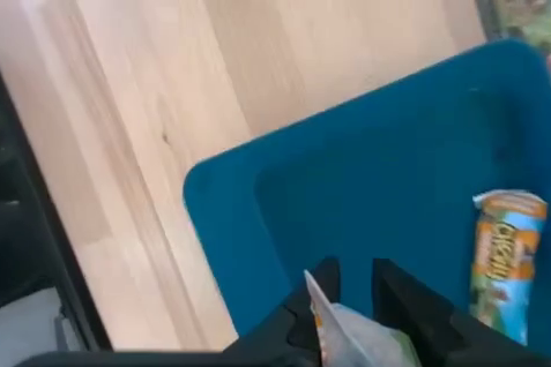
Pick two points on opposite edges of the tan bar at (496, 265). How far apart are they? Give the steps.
Physical size ≈ 3.4 cm
Edge pixels: (472, 265), (535, 267)
Size in the image = √((535 - 472)² + (267 - 265)²) = 63 px
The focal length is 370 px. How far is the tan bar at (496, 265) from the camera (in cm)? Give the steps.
Depth = focal length × physical size / size in the image = 370 × 3.4 / 63 = 20.0 cm
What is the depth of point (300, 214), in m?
0.26
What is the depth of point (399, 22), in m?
0.23
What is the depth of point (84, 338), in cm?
32.3
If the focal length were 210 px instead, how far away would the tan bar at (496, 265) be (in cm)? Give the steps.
Depth = focal length × physical size / size in the image = 210 × 3.4 / 63 = 11.3 cm
